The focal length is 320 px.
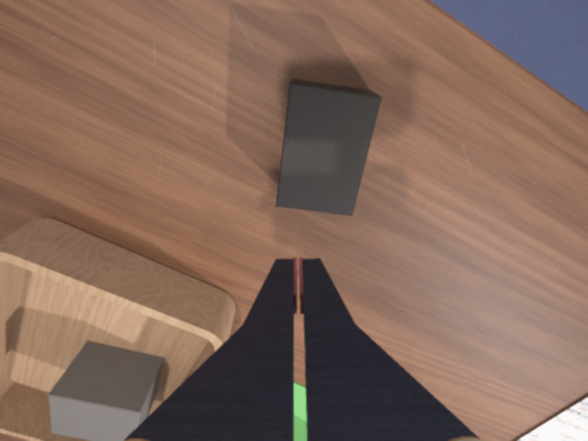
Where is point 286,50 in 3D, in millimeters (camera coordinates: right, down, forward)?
(-4, -91, 169)

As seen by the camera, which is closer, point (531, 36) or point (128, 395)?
point (128, 395)

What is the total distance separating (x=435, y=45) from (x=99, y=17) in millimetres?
175

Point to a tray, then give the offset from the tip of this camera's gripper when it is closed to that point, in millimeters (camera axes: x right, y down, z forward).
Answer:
(78,317), offset (-179, 67, 173)

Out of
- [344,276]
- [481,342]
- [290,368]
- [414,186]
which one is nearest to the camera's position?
[290,368]

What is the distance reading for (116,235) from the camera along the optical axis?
22.8 centimetres

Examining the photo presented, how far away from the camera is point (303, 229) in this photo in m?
0.222

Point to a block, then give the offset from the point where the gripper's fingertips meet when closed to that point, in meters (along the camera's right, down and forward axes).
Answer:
[325,146], offset (0.015, -0.051, 0.074)

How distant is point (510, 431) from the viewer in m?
0.338

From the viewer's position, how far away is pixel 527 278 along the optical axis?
0.785ft

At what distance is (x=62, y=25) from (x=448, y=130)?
22.0 cm

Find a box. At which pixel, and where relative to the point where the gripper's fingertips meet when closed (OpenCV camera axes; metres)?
(104,393), offset (-0.147, 0.120, 0.155)

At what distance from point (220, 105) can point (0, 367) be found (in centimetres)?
30.8

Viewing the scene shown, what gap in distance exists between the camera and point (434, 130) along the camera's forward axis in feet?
0.615

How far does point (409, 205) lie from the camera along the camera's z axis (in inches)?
8.33

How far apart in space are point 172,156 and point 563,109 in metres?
0.232

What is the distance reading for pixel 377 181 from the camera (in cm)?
20.4

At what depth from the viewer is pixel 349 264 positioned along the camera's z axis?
23.6 centimetres

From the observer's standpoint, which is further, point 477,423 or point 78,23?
point 477,423

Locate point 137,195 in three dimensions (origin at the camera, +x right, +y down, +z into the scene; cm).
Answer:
(-10.5, -1.7, 21.2)
